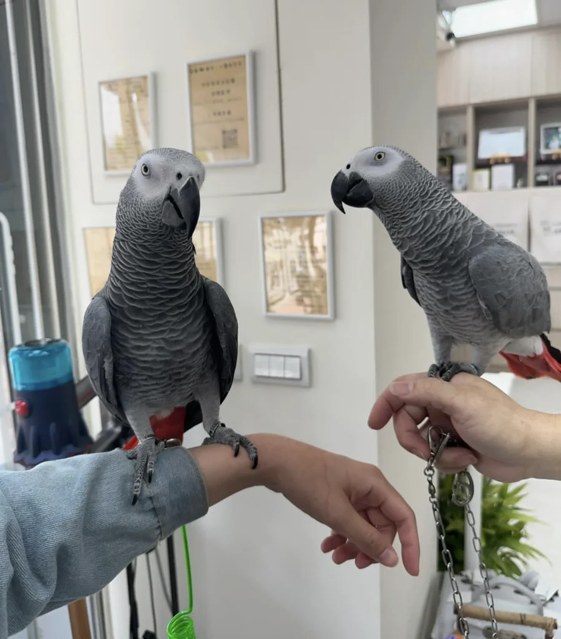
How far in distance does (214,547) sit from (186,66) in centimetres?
123

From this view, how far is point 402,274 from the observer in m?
0.72

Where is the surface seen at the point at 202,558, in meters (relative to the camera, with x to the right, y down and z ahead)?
(-0.22, 0.68, 1.46)

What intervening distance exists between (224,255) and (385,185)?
0.71 meters

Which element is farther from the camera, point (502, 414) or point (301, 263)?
point (301, 263)

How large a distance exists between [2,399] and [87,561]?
0.73 m

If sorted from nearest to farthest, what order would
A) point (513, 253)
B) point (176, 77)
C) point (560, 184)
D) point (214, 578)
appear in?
point (513, 253) → point (176, 77) → point (214, 578) → point (560, 184)

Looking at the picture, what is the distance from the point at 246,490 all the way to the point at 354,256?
685 mm

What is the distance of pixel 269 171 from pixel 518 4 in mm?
2042

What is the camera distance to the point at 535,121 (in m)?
2.85

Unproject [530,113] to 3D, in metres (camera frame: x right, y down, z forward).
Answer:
(1.30, -1.07, 2.67)

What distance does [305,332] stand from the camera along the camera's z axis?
4.02 ft

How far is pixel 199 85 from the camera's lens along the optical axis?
3.57 feet

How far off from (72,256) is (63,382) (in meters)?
0.57

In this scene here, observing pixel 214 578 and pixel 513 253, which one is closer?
pixel 513 253

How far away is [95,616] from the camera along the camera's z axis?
4.34 ft

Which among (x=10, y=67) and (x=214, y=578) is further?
(x=214, y=578)

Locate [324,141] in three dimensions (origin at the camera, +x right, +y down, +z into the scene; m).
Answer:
(0.10, -0.39, 1.12)

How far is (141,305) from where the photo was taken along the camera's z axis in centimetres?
60

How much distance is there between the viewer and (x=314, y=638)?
4.53ft

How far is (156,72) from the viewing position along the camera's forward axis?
112cm

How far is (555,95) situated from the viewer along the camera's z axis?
287cm

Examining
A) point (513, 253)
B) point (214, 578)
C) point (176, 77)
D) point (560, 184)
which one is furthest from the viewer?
point (560, 184)
